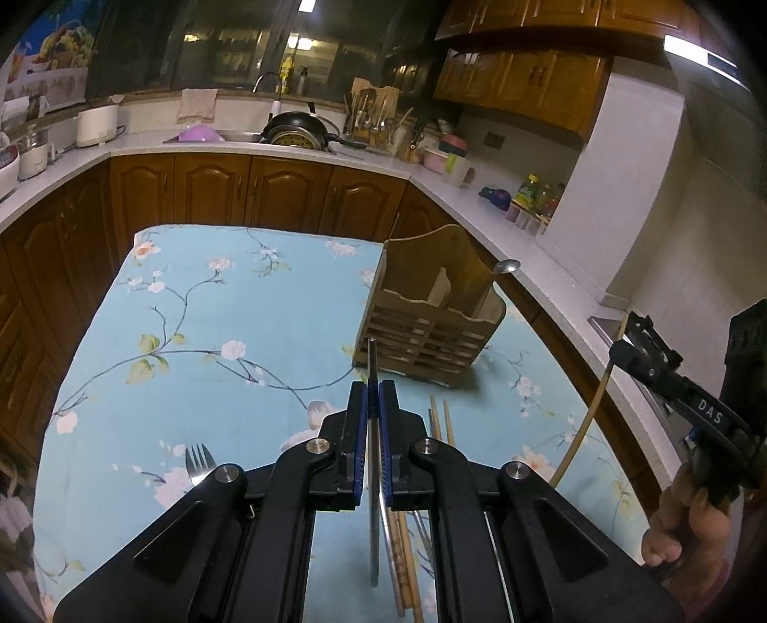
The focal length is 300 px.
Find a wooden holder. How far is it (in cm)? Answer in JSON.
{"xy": [435, 308], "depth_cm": 30.0}
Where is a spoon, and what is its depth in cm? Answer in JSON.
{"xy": [504, 267], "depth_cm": 33.3}
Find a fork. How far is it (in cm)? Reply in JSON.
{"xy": [201, 464], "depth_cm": 21.1}
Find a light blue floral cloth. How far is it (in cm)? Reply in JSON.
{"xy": [219, 338], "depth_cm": 33.1}
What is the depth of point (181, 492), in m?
0.183
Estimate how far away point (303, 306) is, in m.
0.420
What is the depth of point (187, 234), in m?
0.482
